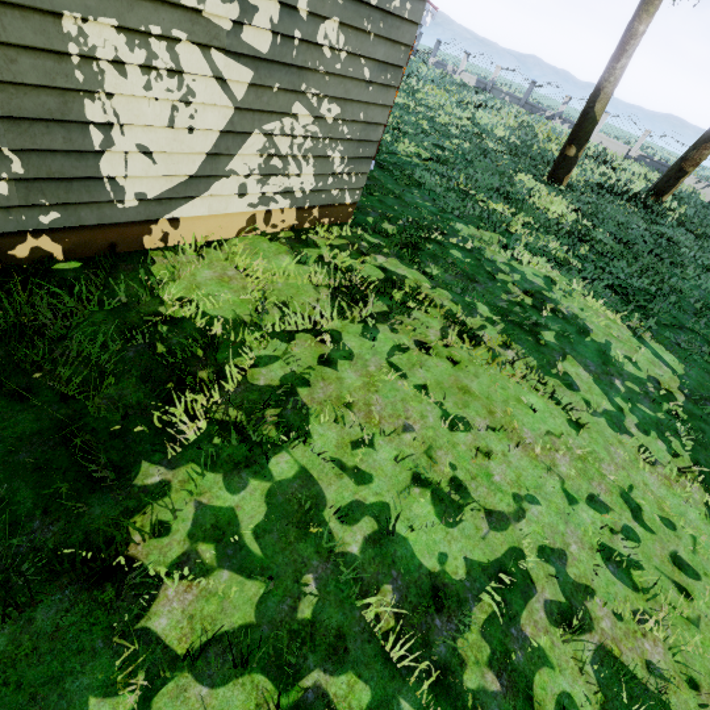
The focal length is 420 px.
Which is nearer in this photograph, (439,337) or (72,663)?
(72,663)

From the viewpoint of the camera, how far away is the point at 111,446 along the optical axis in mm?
3021

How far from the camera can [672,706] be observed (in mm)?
3022

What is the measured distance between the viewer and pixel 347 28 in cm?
518

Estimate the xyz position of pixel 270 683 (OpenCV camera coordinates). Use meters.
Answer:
(-0.49, 1.88, 2.31)

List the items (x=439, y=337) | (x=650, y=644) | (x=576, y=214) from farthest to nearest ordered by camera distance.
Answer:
(x=576, y=214)
(x=439, y=337)
(x=650, y=644)

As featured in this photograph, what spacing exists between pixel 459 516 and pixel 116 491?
8.82 feet

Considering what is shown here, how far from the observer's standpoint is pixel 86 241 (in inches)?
174

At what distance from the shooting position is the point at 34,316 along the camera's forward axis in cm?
369

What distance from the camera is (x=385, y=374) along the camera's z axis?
475cm

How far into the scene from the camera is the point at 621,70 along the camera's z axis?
48.3 feet

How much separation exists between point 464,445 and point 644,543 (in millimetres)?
1912

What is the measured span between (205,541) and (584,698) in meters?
2.78

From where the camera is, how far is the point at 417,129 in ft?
52.6

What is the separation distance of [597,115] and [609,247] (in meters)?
6.48

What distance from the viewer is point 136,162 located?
430 cm

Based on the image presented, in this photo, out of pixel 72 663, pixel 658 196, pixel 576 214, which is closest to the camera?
pixel 72 663

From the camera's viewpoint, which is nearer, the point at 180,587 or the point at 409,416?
the point at 180,587

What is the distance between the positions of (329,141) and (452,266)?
302 cm

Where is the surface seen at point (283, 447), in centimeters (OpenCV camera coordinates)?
(-62, 80, 354)

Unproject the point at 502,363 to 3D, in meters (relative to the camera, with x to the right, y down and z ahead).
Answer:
(1.97, 0.13, 5.76)

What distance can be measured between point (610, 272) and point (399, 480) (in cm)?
943

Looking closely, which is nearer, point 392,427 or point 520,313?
point 392,427
